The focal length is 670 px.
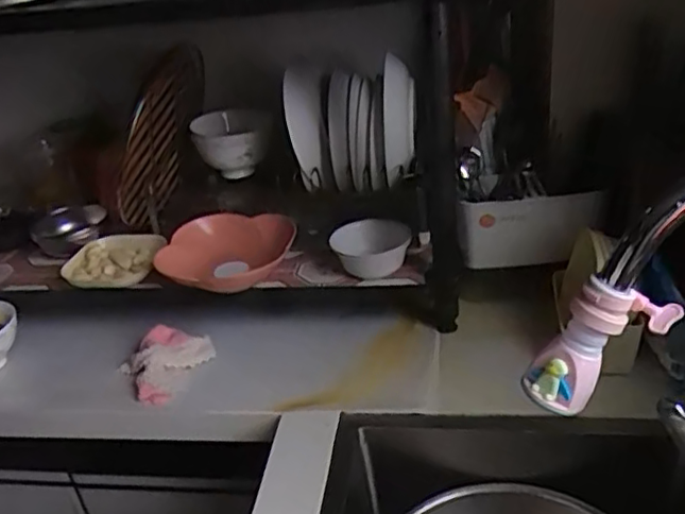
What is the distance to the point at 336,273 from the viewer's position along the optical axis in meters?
0.916

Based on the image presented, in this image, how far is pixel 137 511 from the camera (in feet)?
3.303

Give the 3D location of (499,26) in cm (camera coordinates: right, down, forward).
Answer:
(22.4, -32.9, 95.2)

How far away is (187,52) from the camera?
108.2 cm

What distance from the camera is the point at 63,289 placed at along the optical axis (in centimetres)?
100.0

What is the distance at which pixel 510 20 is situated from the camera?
916 millimetres

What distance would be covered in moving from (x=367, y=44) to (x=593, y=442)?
2.074 ft

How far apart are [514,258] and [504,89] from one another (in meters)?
0.282

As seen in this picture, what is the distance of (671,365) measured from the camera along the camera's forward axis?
78.4 cm

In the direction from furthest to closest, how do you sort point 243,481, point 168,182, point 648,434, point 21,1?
point 168,182 > point 243,481 > point 21,1 > point 648,434

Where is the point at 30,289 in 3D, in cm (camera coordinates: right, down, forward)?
(-46.5, 4.8, 99.5)

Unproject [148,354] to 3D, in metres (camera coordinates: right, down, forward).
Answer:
(-0.259, 0.130, 0.891)

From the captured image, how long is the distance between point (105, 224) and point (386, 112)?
1.594 ft

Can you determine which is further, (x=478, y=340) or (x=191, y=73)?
(x=191, y=73)

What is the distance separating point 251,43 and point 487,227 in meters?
0.468

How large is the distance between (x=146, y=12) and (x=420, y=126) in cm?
38.7

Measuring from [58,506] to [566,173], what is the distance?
0.964 meters

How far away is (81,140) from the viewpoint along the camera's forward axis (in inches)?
46.56

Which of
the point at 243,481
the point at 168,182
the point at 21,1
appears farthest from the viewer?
the point at 168,182

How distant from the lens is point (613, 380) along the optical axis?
824 millimetres

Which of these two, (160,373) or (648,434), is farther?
(160,373)

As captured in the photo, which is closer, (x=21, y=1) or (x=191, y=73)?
(x=21, y=1)

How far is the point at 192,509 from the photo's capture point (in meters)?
0.981
